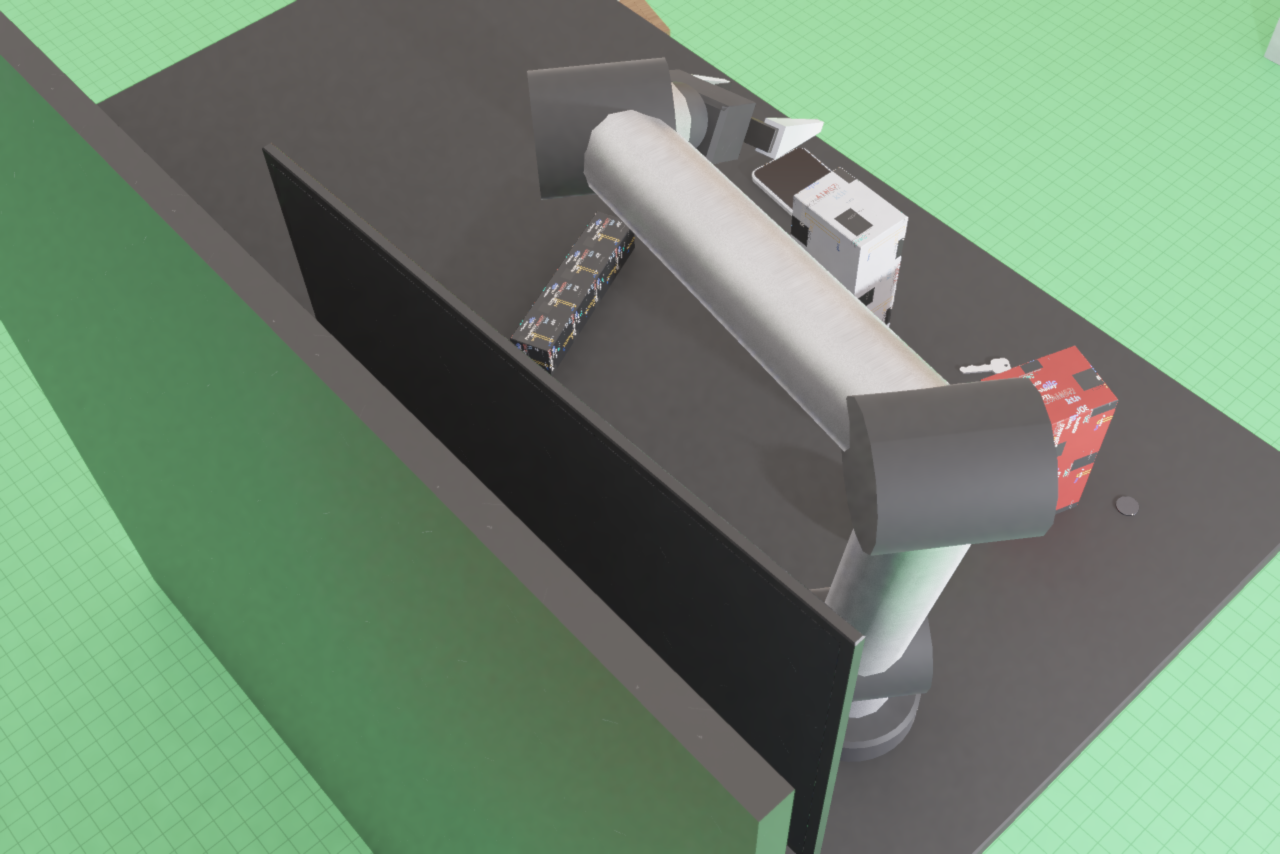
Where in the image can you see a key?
(992,367)

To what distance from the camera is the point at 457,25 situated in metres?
1.80

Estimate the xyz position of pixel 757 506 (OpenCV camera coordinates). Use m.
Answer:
(0.112, 0.076, 1.355)

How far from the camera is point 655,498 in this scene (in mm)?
812

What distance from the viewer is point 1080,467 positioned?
4.211 feet

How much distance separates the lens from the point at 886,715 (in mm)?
1185

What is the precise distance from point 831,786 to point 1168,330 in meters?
1.98

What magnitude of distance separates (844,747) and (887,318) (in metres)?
0.47

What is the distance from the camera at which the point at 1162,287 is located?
2.69 metres

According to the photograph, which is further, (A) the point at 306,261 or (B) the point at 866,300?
(B) the point at 866,300

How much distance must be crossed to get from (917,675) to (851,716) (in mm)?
92

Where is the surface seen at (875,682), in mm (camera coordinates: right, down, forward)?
(185, 200, 1117)

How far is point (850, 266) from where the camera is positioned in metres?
1.35

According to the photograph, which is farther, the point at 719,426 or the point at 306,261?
the point at 719,426

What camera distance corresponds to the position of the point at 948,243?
5.092 feet

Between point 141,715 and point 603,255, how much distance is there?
3.971ft

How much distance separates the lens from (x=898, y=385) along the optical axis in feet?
2.67

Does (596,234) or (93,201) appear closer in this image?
(93,201)
